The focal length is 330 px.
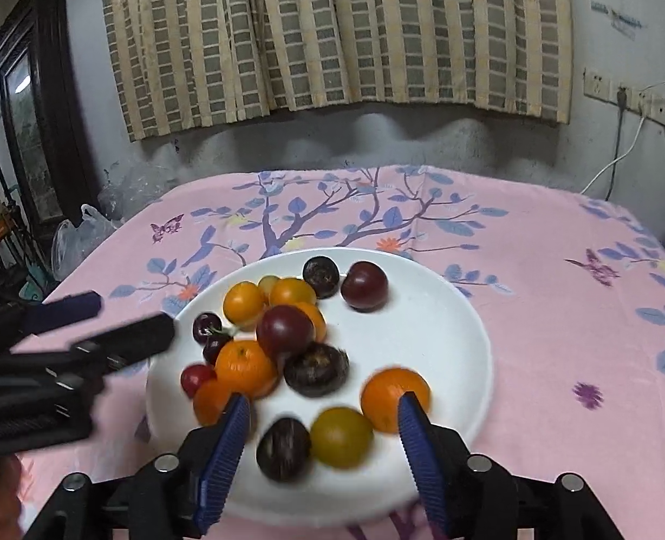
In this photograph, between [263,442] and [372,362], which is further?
[372,362]

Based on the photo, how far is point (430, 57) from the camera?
2.234 feet

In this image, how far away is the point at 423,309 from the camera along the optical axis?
27.0cm

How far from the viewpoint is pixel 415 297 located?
0.920 ft

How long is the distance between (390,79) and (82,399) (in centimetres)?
87.0

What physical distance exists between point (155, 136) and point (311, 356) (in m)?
1.239

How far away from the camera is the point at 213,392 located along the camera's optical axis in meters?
0.183

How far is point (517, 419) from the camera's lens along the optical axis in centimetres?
18.6

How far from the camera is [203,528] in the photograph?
0.056 metres

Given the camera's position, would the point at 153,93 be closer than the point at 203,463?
No

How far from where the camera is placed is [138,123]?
98.7 cm

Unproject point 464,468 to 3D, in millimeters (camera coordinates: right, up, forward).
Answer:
(34, -49, 69)

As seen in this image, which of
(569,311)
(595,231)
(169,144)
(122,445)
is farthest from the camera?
(169,144)

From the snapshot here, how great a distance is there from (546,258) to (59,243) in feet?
4.441

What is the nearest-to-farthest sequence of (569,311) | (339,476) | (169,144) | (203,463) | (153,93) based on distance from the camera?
(203,463)
(339,476)
(569,311)
(153,93)
(169,144)

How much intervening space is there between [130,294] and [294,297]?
9.08 inches

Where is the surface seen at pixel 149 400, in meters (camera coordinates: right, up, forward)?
(-0.128, -0.087, 0.193)

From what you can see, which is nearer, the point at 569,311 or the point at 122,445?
the point at 122,445

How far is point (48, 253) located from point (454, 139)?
1972 millimetres

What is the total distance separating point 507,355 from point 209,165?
113.9cm

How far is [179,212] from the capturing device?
0.516 meters

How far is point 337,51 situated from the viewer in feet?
2.284

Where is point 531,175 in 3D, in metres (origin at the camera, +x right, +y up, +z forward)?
(0.576, 0.295, 0.825)
